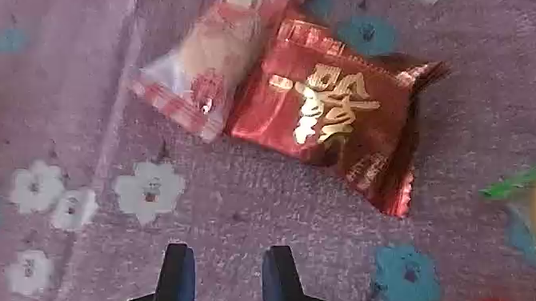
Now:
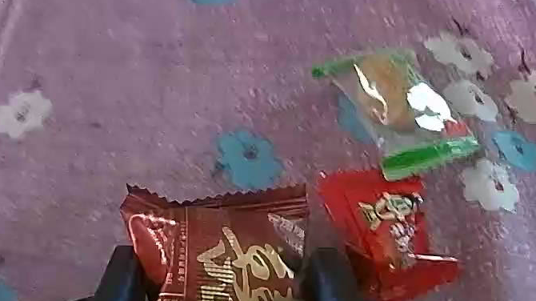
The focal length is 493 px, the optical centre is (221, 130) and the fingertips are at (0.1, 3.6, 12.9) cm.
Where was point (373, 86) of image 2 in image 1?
out of view
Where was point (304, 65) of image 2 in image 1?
[476, 154]
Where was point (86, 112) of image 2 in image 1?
[225, 198]
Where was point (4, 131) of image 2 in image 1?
[131, 212]
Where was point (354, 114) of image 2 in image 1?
[528, 239]
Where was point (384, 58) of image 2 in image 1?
out of view
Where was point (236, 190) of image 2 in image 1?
out of view
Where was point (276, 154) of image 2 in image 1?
[438, 277]
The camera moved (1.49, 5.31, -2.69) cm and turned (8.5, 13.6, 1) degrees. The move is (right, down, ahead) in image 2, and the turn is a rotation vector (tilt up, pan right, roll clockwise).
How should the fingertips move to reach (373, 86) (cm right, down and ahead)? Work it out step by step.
Match in image 1: out of view, so can't triangulate
Depth ≈ 15.4 cm
Right of the camera ≈ 4.9 cm
Down from the camera ≈ -1.4 cm
From the fingertips = (right, down, depth) - fingertips = (4.9, -1.4, 15.4) - (0.1, 3.6, 12.9) = (4.8, -5.0, 2.5) cm
Is that point where the fingertips would close? no
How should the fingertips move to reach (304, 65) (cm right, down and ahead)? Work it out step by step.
Match in image 1: (476, 154)
Lens distortion: large, but it mostly cancels out here
Corrected for the turn = (476, 154) rotated by (-8.5, -13.6, -1) degrees = (345, 220)
Shift in y = 220 - 65 = 155 px
Pixels from centre = 220 - 130 = 90 px
Depth = (focal length * move down - pixels from centre * move ahead) / shift = (493 * 5.31 - 90 * (-2.69)) / 155 = (2617.83 - (-242.1)) / 155 = 2859.93 / 155 = 18.5 cm
Right of the camera = (x - centre x) * depth / focal length = (304 - 221) * 18.5 / 493 = 3.1 cm
Down from the camera = (y - centre y) * depth / focal length = (65 - 130) * 18.5 / 493 = -2.4 cm
From the fingertips = (right, down, depth) - fingertips = (3.1, -2.4, 18.5) - (0.1, 3.6, 12.9) = (3.0, -6.0, 5.6) cm
Is that point where the fingertips would close? no
